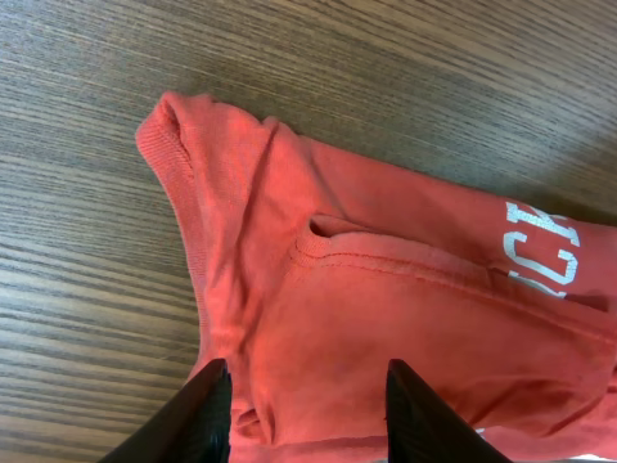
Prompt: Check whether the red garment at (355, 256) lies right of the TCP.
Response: yes

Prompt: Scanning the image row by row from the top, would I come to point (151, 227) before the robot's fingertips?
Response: yes

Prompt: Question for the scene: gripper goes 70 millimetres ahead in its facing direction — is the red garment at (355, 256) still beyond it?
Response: yes

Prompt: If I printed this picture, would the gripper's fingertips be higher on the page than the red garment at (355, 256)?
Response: no

